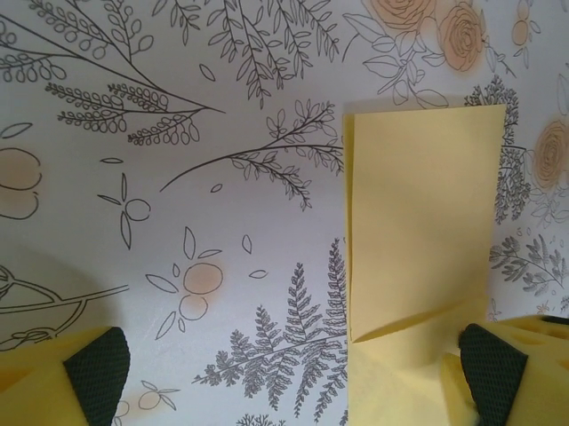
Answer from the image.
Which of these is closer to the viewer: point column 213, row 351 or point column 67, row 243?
I'd say point column 67, row 243.

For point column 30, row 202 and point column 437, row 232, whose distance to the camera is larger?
point column 437, row 232

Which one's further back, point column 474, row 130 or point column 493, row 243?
That would be point column 493, row 243.

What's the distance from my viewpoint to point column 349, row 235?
The camera is 139mm from point column 349, row 235.

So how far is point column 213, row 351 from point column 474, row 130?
roughly 149mm

